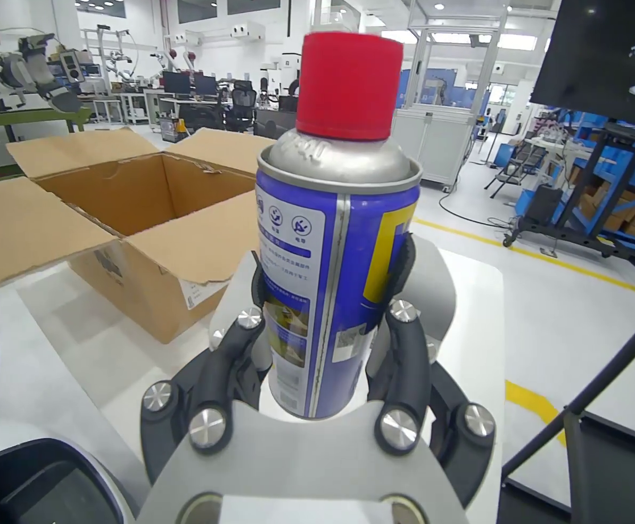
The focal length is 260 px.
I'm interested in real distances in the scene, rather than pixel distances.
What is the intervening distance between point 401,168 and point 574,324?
6.386ft

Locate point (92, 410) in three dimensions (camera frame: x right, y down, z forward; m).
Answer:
(-0.690, 0.457, 0.733)

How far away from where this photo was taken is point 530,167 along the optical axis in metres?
2.95

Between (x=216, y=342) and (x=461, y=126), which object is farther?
(x=461, y=126)

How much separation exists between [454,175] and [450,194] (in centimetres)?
21.6

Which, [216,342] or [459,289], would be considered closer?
[216,342]

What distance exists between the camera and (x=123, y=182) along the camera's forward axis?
46.5cm

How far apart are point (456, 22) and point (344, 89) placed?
3.75 metres

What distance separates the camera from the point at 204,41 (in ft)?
17.58

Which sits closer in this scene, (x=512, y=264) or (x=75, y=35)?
(x=512, y=264)

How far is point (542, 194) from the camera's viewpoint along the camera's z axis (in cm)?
193.7

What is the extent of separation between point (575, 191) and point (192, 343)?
2765 millimetres

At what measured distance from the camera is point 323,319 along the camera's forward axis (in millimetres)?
101

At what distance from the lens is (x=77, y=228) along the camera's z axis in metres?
0.23

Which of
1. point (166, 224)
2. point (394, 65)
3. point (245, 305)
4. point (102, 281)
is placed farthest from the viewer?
point (102, 281)

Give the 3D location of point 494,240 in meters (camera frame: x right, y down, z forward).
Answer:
(1.514, -0.177, 2.080)

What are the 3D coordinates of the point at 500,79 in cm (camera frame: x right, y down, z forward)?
(357.0, -355.8, 444.5)

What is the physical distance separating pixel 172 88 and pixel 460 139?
4.37 meters

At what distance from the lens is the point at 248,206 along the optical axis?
308 mm

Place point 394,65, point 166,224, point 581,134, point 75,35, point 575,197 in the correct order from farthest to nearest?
point 75,35 → point 581,134 → point 575,197 → point 166,224 → point 394,65

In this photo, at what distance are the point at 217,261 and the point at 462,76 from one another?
13.088 ft

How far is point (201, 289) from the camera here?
1.116 ft

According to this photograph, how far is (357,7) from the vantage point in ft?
16.00
